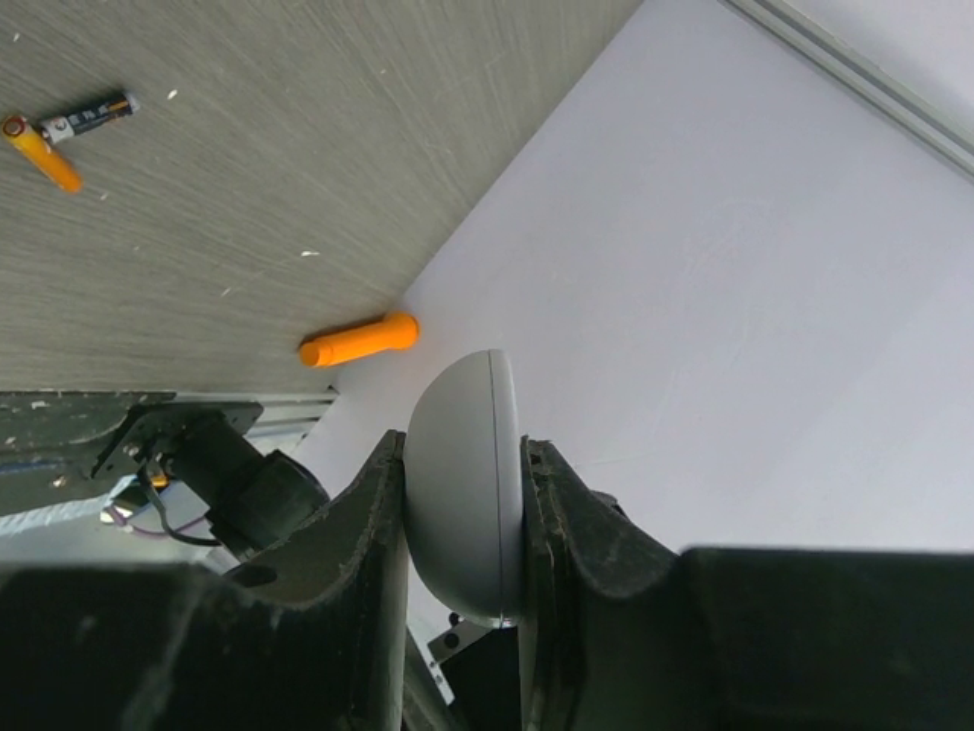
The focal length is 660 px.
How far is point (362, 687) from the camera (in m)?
0.072
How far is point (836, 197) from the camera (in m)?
0.800
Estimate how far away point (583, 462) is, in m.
0.828
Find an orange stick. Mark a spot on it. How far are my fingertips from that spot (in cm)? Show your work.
Where the fingertips would meet: pixel (471, 448), depth ~ 14.9 cm
Orange stick: pixel (22, 136), depth ~ 26.3 cm
Forward = object depth - fingertip depth = 26.3 - 14.9 = 11.4 cm
Right of the fingertips ~ -18.4 cm
Down from the fingertips ~ -11.2 cm
Total distance = sqrt(forward**2 + right**2 + down**2) = sqrt(11.4**2 + (-18.4)**2 + (-11.2)**2) = 24.4 cm
